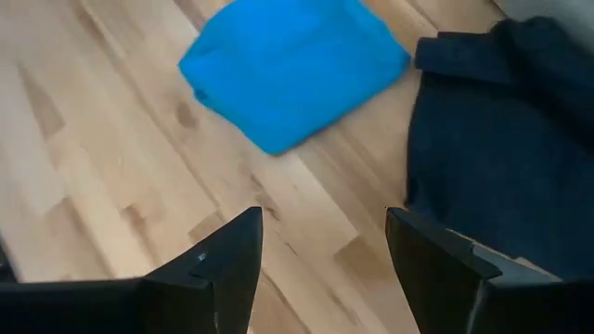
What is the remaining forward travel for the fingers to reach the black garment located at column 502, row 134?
14 cm.
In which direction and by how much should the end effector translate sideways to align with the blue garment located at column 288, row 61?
Left by 2 cm.
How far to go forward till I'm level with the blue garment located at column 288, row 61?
22 cm.
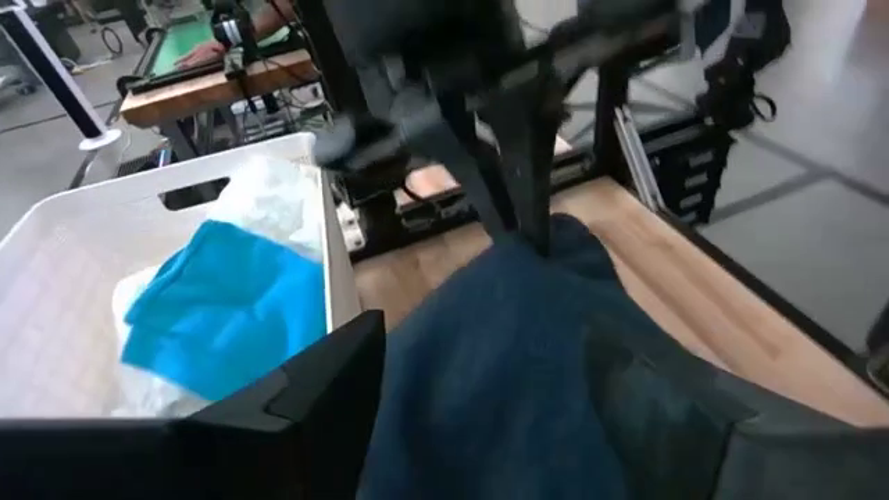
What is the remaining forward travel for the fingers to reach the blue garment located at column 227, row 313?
25 cm.
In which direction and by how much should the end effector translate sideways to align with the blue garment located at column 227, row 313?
Left by 20 cm.
